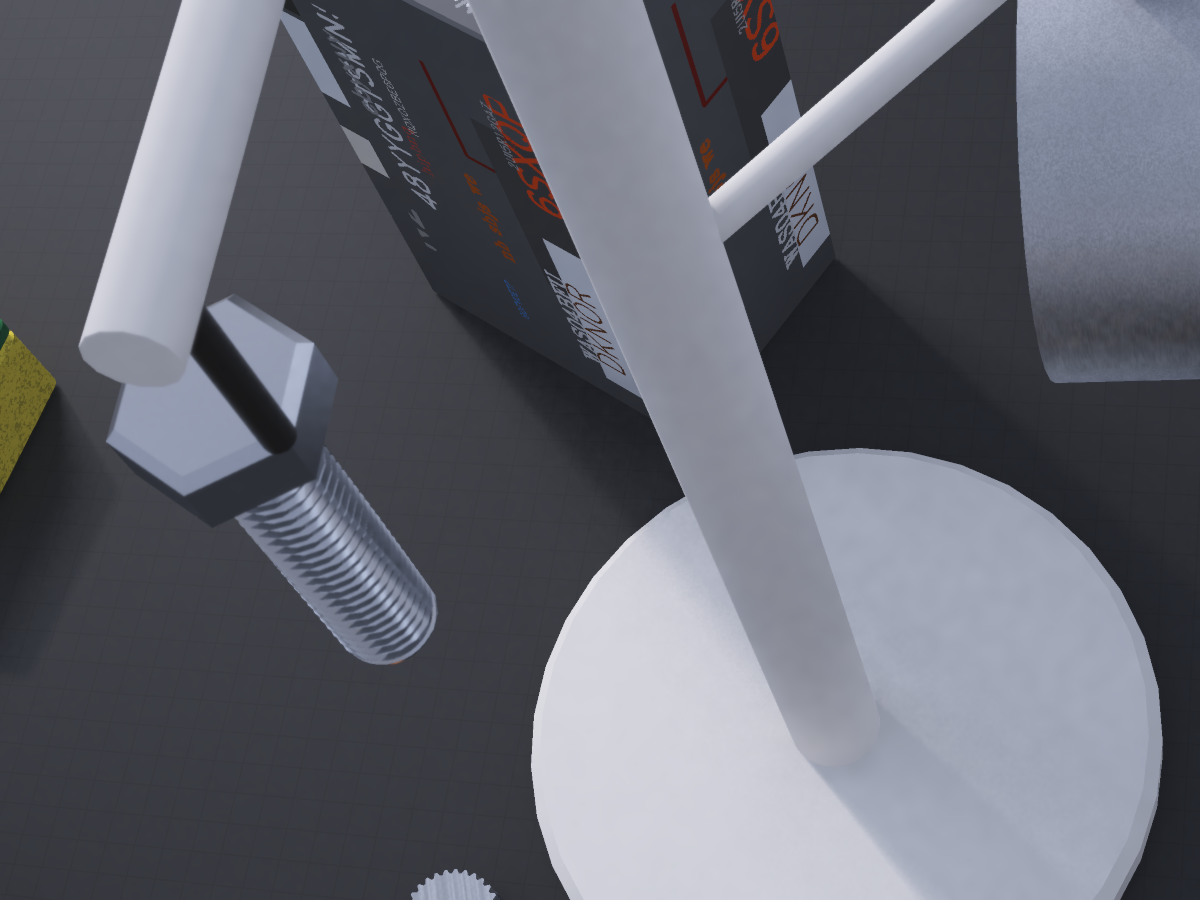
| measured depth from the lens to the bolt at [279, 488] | 203 mm |
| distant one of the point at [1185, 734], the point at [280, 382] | The point at [1185, 734] |
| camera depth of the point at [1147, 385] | 552 mm |
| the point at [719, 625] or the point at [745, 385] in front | The point at [745, 385] |
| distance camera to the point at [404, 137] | 523 mm |
